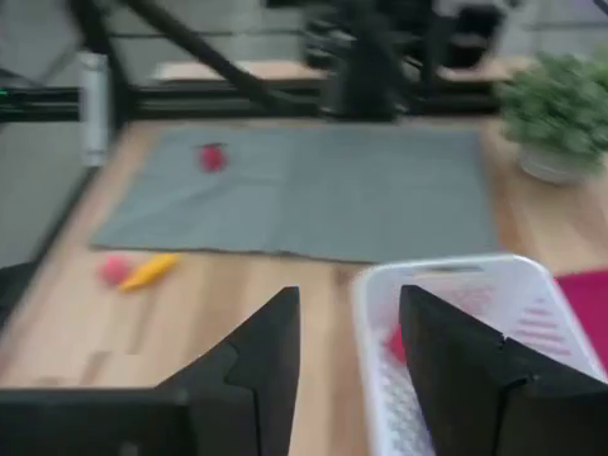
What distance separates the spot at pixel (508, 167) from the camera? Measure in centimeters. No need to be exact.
51 cm.

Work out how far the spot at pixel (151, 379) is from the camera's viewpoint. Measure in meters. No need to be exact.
0.36 m.

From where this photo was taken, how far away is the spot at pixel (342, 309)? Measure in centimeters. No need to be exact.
40 cm.

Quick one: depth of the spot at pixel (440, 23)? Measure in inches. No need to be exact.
14 in.

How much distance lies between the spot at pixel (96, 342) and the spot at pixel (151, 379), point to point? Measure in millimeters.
72 mm.

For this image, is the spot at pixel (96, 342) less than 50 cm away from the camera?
Yes.

